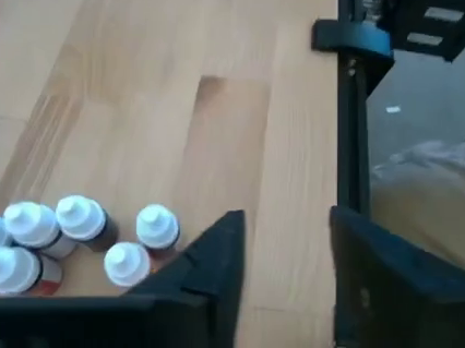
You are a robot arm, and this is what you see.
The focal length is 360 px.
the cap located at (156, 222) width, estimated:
0.018 meters
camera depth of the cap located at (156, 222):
0.144 meters
